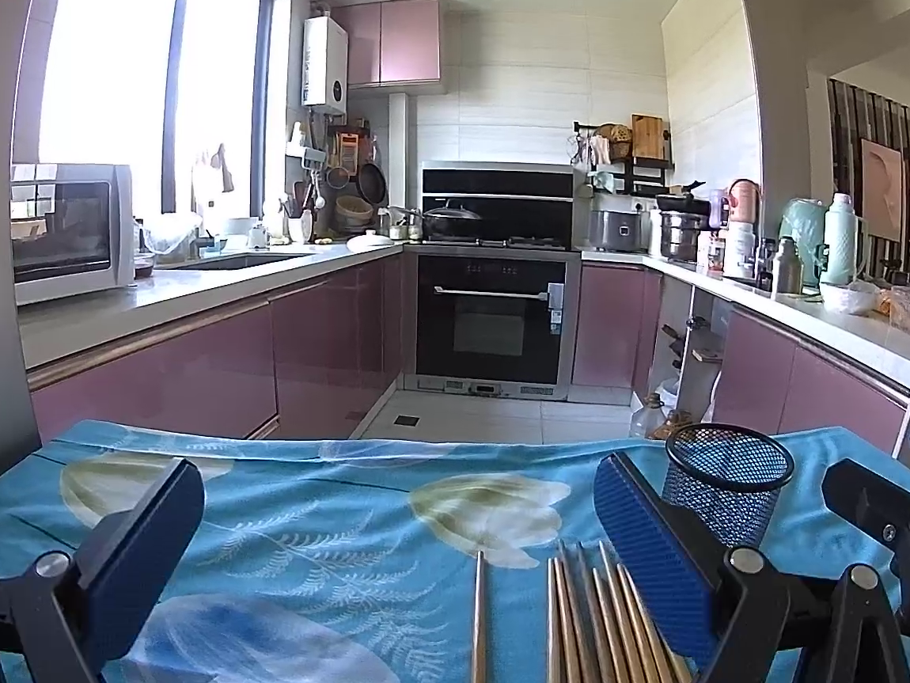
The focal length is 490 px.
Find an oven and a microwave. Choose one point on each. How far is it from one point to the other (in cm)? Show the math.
Oven: pixel (495, 313), depth: about 245.2 cm
Microwave: pixel (69, 213), depth: about 72.5 cm
Gap in the image plane: about 110.7 cm
Depth gap = 245.2 - 72.5 = 172.7 cm
Straight-line distance = sqrt(gap in the image plane^2 + depth gap^2) = sqrt(110.7^2 + 172.7^2) = 205.1 cm
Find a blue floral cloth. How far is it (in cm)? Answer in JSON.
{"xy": [293, 677], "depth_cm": 20.0}
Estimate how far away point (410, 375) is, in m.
2.63
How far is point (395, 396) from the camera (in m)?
2.55
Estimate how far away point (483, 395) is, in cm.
256.2
